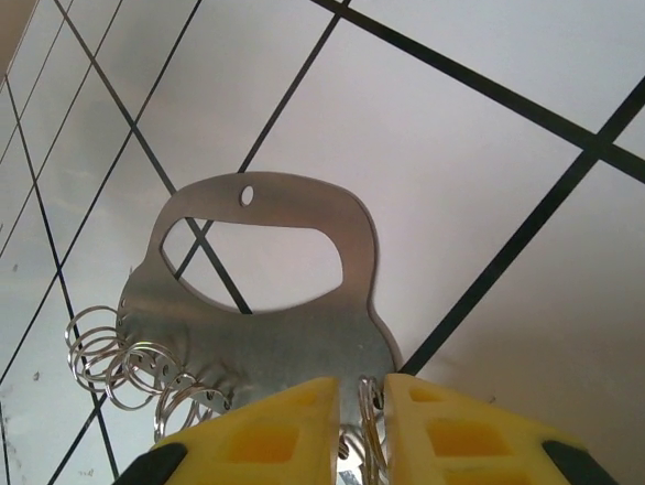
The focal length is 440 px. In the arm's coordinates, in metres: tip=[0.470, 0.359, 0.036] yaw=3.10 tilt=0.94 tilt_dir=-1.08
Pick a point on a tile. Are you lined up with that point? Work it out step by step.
Tile: at (568, 39)
Going straight down, the gripper lands at: (405, 394)
Error right in the picture: about 0.051 m
Error up in the picture: about 0.077 m
Picture right, in the arm's axes = (cos(yaw), sin(yaw)) = (cos(3.10), sin(3.10)) = (-0.999, 0.042)
Picture up, in the arm's axes = (-sin(yaw), cos(yaw)) = (-0.042, -0.999)
Move = error right * picture right + error up * picture up = 0.051 * (-0.999, 0.042) + 0.077 * (-0.042, -0.999) = (-0.054, -0.075) m
Goal = tip + move = (0.470, 0.359) + (-0.054, -0.075) = (0.416, 0.284) m
Distance to move = sqrt((-0.054)^2 + (-0.075)^2) = 0.092 m
Lined up (within 0.02 m)? 0.092 >= 0.02, so no
